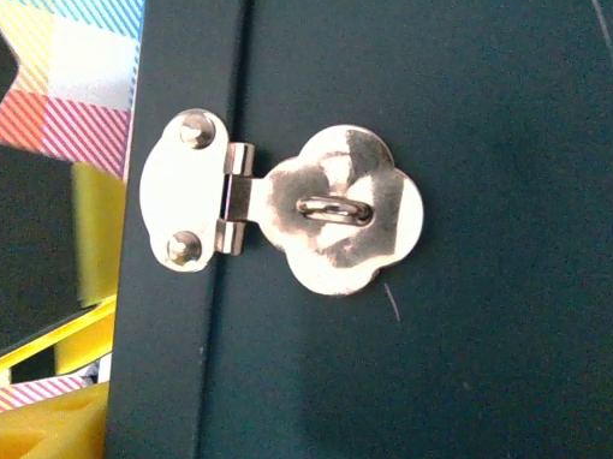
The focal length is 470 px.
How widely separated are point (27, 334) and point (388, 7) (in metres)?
0.099

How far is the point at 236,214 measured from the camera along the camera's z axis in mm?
68

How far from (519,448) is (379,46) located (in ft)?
0.191

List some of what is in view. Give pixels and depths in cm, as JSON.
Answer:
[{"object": "brass hasp", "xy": [283, 213], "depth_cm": 6.4}, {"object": "box", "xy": [493, 111], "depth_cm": 6.1}]

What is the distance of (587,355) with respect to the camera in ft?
0.195

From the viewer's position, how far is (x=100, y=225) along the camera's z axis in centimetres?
11.5

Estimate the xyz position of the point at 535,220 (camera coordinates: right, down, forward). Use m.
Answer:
(0.030, -0.001, 0.060)

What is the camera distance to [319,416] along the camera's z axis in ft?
0.225

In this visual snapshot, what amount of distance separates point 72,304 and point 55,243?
0.015m

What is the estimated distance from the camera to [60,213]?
112 mm

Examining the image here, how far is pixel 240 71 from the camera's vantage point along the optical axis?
6.9cm

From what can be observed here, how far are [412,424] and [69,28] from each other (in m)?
0.600

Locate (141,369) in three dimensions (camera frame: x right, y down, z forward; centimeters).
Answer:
(-2.5, 2.1, 7.3)

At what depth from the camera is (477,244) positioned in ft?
0.204

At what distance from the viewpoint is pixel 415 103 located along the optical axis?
0.064m
